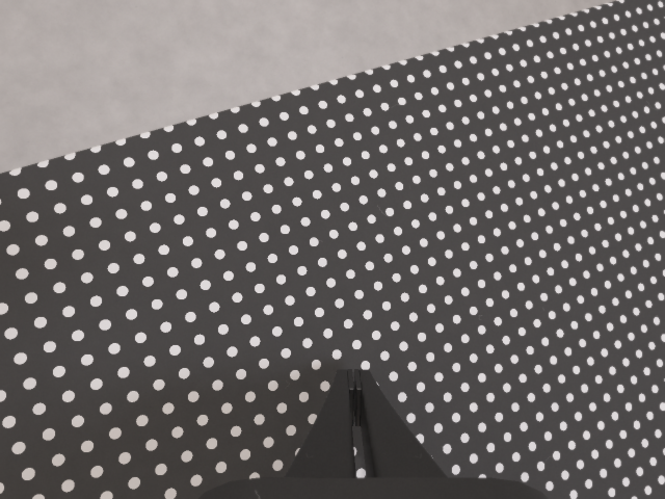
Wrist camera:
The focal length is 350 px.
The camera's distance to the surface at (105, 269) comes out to 0.154 m.
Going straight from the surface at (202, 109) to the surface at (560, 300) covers 0.876 m.
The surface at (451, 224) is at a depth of 0.191 m.
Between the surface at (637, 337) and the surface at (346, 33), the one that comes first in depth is the surface at (637, 337).
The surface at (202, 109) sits 0.853 m from the camera.
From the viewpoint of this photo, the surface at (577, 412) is 0.192 m away.
